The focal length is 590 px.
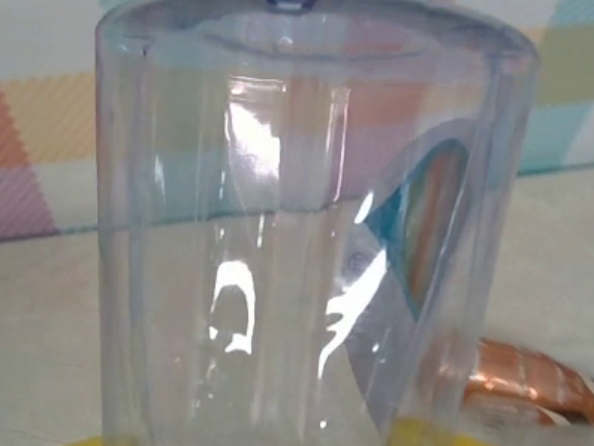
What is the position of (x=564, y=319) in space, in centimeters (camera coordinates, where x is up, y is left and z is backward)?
(-8.3, -22.9, -52.0)

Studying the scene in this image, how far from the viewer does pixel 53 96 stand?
1.447 feet

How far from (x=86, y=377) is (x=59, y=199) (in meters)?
0.168

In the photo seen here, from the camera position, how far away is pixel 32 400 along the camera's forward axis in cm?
43.9

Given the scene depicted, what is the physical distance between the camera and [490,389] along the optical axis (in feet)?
1.358

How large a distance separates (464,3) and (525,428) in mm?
329

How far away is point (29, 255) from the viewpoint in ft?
1.715

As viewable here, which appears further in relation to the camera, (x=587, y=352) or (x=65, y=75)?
(x=587, y=352)

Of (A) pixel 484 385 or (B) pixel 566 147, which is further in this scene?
(B) pixel 566 147

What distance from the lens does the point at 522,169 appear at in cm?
63.8

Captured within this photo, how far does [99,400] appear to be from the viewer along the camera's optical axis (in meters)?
0.444

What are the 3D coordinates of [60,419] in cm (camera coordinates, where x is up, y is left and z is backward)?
(-15.1, 18.1, -43.2)

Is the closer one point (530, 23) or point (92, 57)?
point (92, 57)

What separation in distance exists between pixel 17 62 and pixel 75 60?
4.1cm

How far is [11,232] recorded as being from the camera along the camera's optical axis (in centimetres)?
54.2

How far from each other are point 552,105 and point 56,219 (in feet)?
1.582

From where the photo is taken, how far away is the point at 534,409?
0.420 meters

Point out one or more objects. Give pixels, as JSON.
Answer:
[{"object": "clear bottle", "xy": [291, 249]}]
